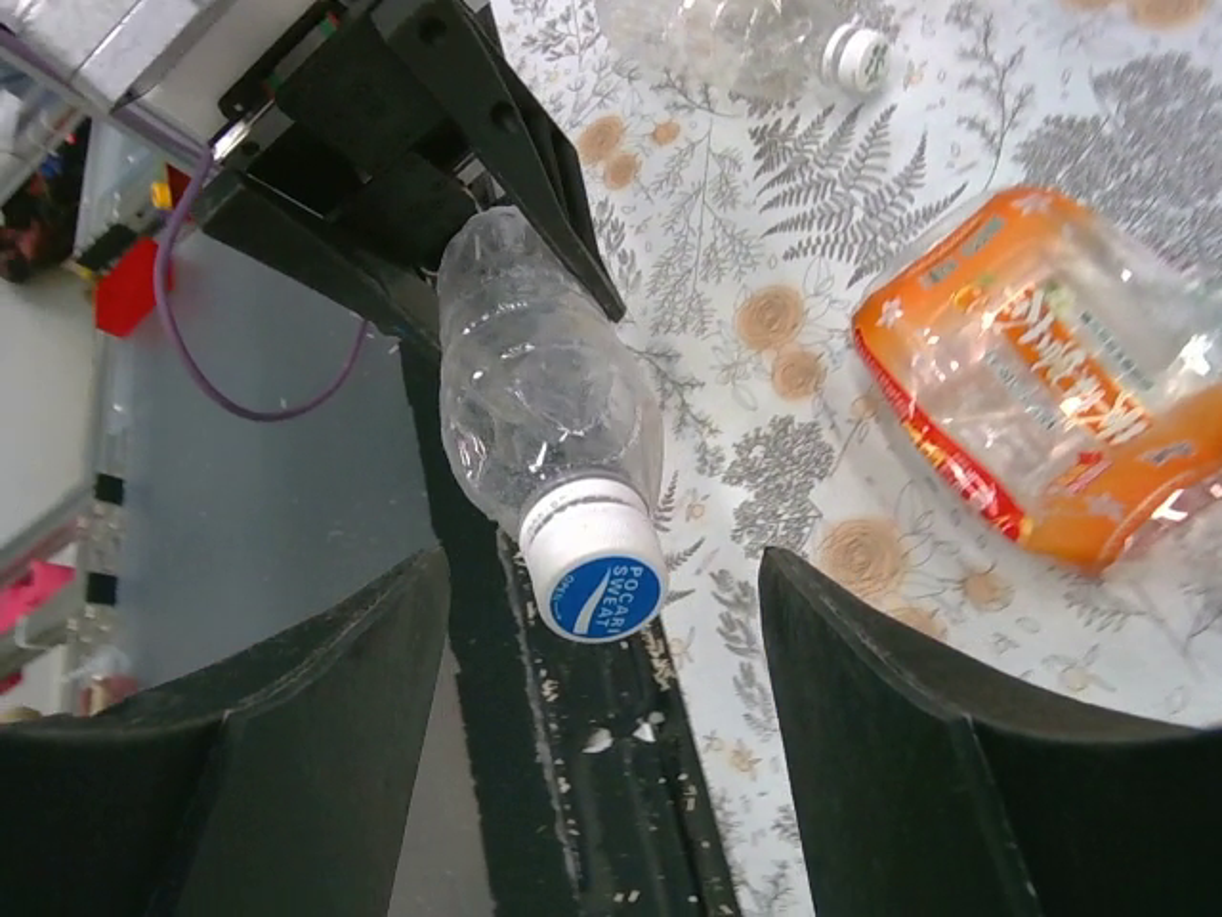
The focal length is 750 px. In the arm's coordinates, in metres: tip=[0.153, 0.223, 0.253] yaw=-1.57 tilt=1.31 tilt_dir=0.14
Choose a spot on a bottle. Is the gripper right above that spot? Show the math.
Bottle: pixel (548, 405)
Going straight down, the gripper lands at: (626, 574)
Error right in the image ≈ -0.022 m
Error up in the image ≈ 0.045 m
Image right, in the arm's axes = (cos(yaw), sin(yaw)) = (cos(-1.57), sin(-1.57)) = (0.001, -1.000)
Image up, in the arm's axes = (-sin(yaw), cos(yaw)) = (1.000, 0.001)
Move = error right × image right + error up × image up = -0.022 × (0.001, -1.000) + 0.045 × (1.000, 0.001) = (0.045, 0.022) m
New position = tip + move = (0.153, 0.223) + (0.045, 0.022) = (0.198, 0.245) m
Length of the move = √(0.045² + 0.022²) = 0.050 m
Lined up (within 0.02 m)? 0.050 ≥ 0.02, so no
